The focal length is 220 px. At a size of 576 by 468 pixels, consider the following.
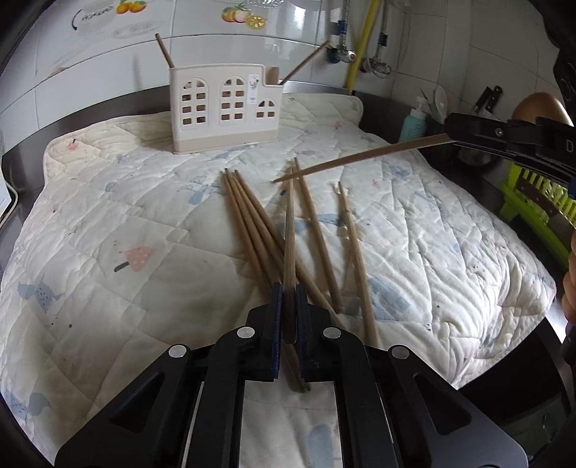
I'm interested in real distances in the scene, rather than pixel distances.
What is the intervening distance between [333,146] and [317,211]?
0.23 m

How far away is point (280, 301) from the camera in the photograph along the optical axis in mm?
106

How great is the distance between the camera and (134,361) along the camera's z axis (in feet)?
0.29

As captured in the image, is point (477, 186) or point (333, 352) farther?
point (477, 186)

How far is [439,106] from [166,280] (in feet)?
2.19

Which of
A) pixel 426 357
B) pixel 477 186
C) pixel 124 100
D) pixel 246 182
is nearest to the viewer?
pixel 426 357

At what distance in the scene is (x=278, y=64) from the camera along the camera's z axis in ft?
1.30

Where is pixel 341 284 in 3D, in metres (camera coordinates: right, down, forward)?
(0.037, 0.038, 0.157)

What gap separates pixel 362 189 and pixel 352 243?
0.372 ft

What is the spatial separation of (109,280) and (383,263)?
22.3 cm

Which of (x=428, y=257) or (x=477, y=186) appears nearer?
(x=428, y=257)

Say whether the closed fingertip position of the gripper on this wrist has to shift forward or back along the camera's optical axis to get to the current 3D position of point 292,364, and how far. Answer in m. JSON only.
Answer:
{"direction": "back", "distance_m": 0.023}

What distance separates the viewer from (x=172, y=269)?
0.15m

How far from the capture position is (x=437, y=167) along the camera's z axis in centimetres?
43.7

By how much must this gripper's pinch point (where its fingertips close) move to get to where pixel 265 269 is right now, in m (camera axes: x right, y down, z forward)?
(-0.018, -0.008, 0.027)

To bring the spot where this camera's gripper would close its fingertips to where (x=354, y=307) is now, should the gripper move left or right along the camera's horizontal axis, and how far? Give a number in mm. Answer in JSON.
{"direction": "right", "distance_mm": 44}

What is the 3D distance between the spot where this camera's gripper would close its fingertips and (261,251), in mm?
49

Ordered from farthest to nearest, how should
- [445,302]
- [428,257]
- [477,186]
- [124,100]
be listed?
[477,186] → [124,100] → [428,257] → [445,302]

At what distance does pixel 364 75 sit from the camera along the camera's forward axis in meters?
0.50

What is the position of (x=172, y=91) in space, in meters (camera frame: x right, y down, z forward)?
(-0.173, -0.208, 0.243)

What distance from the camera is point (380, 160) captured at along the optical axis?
1.227 feet

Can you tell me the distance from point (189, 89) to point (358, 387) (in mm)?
365

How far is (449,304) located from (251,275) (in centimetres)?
16.4

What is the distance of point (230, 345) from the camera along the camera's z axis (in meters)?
0.07

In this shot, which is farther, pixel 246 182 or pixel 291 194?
pixel 246 182

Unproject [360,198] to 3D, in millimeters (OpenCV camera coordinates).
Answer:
(83, -41, 253)

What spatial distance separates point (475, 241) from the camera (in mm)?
218
